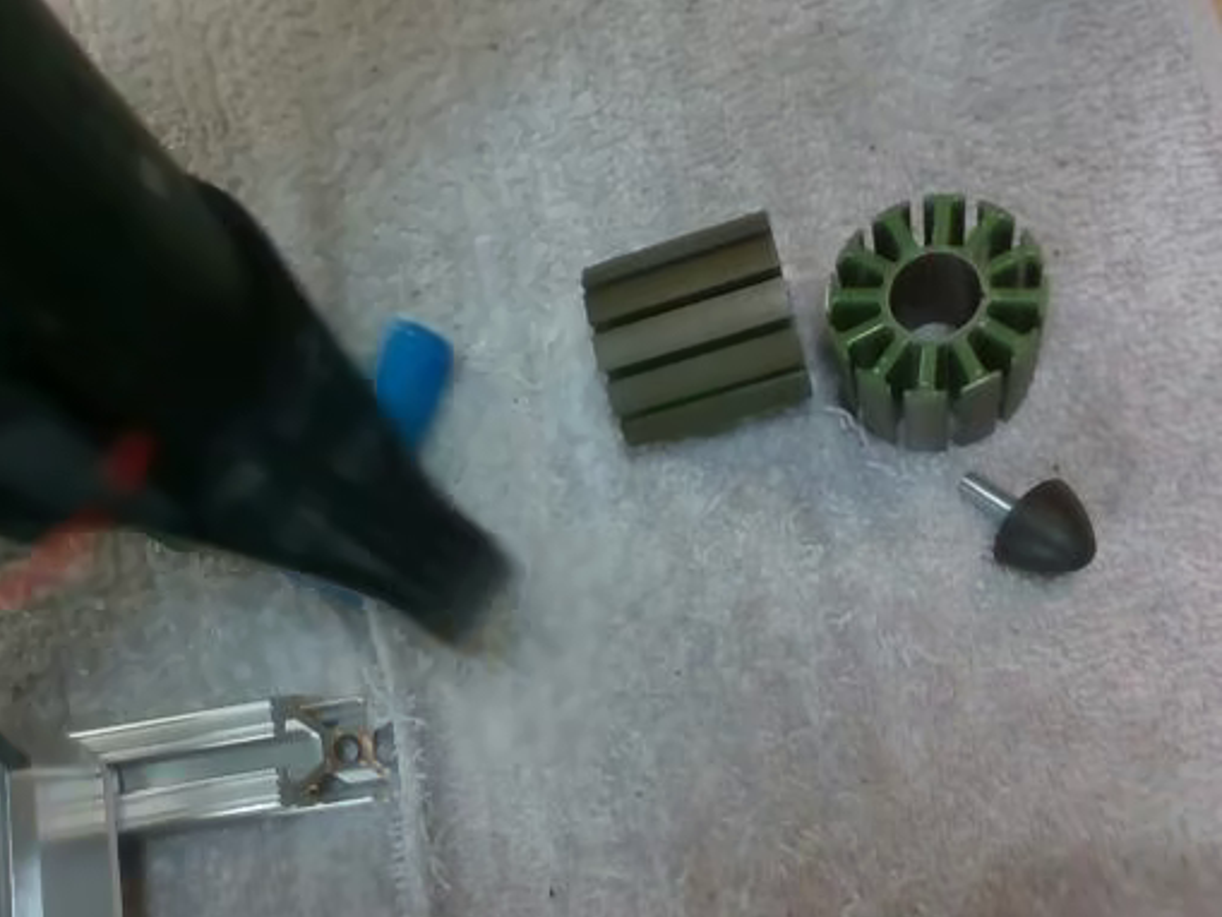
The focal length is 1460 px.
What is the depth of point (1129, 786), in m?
0.29
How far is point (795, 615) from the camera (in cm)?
31.5
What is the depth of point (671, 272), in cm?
29.8
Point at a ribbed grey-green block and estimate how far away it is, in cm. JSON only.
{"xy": [699, 327], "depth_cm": 29.4}
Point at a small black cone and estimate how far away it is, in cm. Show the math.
Position in the image: (1035, 524)
Endpoints: (1024, 571), (1029, 490)
Apparent span = √((1029 - 1024)² + (571 - 490)²) = 81 px
Real span ≈ 1.6 cm
Depth = focal length × real span / apparent span = 1460 × 1.6 / 81 = 28.8 cm
